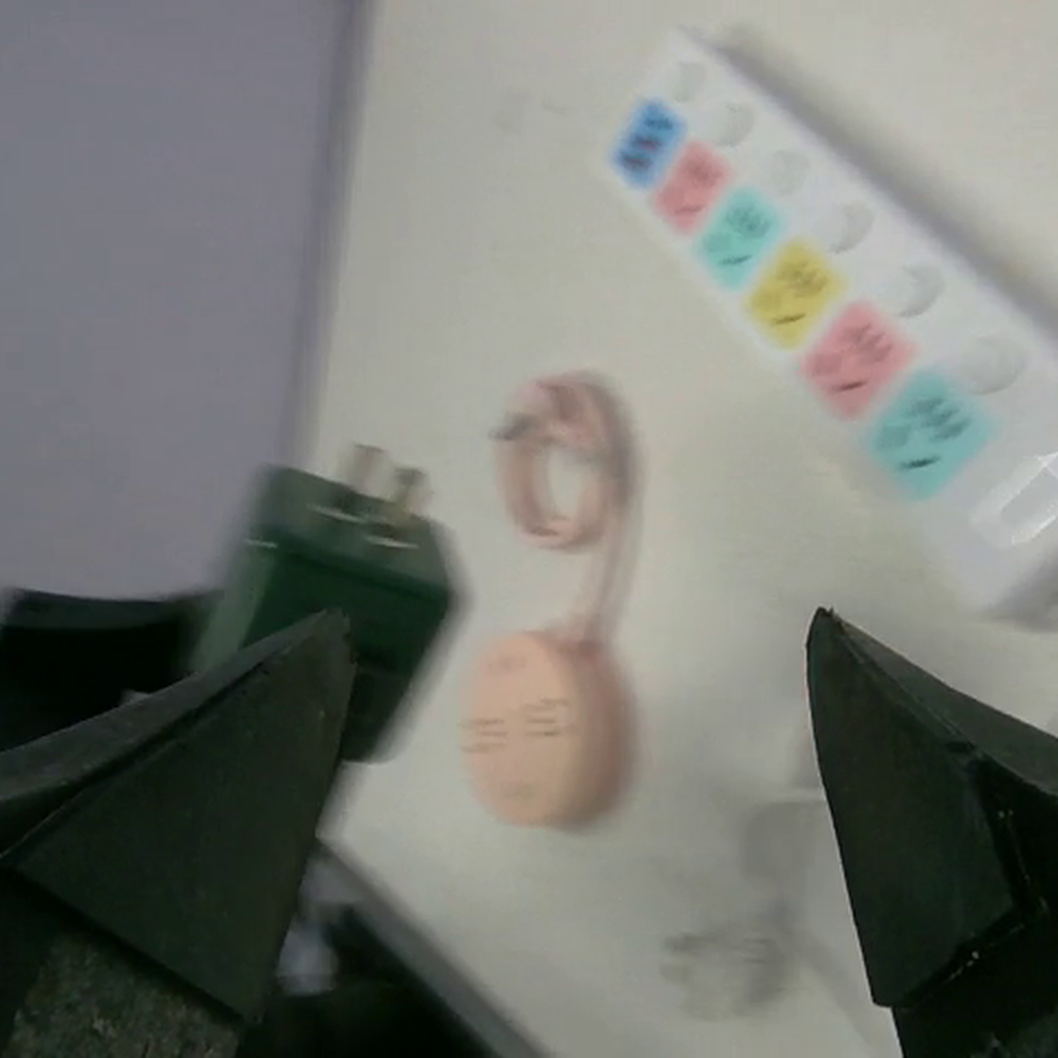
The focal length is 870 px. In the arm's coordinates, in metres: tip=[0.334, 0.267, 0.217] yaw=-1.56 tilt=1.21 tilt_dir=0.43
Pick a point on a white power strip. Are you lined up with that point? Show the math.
White power strip: at (1026, 468)
Going straight down, the gripper lands at: (1048, 641)
Gap right in the image ≈ 0.009 m (as if seen from straight overhead; perspective puts the point's pixel left of the landing spot)
Gap up in the image ≈ 0.053 m
Image right, in the arm's axes = (cos(yaw), sin(yaw)) = (cos(-1.56), sin(-1.56)) = (0.011, -1.000)
Image up, in the arm's axes = (-sin(yaw), cos(yaw)) = (1.000, 0.011)
Move = gap right × image right + gap up × image up = 0.009 × (0.011, -1.000) + 0.053 × (1.000, 0.011) = (0.053, -0.008) m
New position = tip + move = (0.334, 0.267) + (0.053, -0.008) = (0.387, 0.259) m
Distance to move = √(0.053² + (-0.008)²) = 0.054 m
Lined up (within 0.02 m)? 0.054 ≥ 0.02, so no
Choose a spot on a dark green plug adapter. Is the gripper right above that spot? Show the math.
Dark green plug adapter: at (327, 545)
Going straight down, the gripper lands at: (1048, 641)
Gap right in the image ≈ -0.084 m
Gap up in the image ≈ 0.022 m
Image right, in the arm's axes = (cos(yaw), sin(yaw)) = (cos(-1.56), sin(-1.56)) = (0.011, -1.000)
Image up, in the arm's axes = (-sin(yaw), cos(yaw)) = (1.000, 0.011)
Move = gap right × image right + gap up × image up = -0.084 × (0.011, -1.000) + 0.022 × (1.000, 0.011) = (0.021, 0.084) m
New position = tip + move = (0.334, 0.267) + (0.021, 0.084) = (0.355, 0.351) m
Distance to move = √(0.021² + 0.084²) = 0.087 m
Lined up (within 0.02 m)? 0.087 ≥ 0.02, so no
